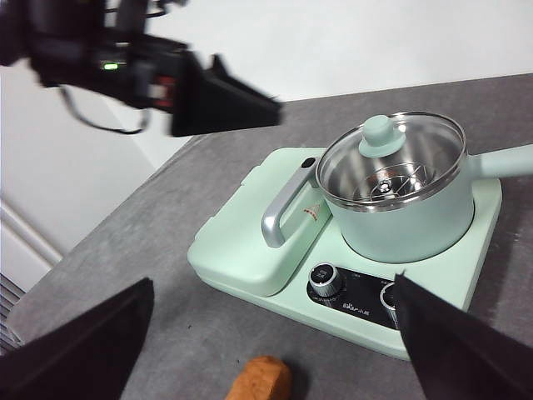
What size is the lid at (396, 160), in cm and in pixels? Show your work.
Physical size ≈ 15.2 cm
Opposite edges: (316, 171), (464, 152)
Size in the image = √((464 - 316)² + (171 - 152)²) = 149 px
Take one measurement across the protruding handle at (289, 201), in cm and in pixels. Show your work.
Physical size ≈ 12.9 cm
Opposite edges: (265, 242), (315, 159)
Size in the image = √((315 - 265)² + (242 - 159)²) = 97 px
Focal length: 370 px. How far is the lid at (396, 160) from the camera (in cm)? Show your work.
Depth = focal length × physical size / size in the image = 370 × 15.2 / 149 = 37.7 cm
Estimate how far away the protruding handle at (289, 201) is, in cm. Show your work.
Depth = focal length × physical size / size in the image = 370 × 12.9 / 97 = 49.2 cm
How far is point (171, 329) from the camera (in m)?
0.557
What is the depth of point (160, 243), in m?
0.748
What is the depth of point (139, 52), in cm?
29.0
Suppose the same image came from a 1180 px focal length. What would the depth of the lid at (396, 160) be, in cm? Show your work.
Depth = focal length × physical size / size in the image = 1180 × 15.2 / 149 = 120.4 cm
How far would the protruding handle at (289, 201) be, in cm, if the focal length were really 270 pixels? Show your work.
Depth = focal length × physical size / size in the image = 270 × 12.9 / 97 = 35.9 cm
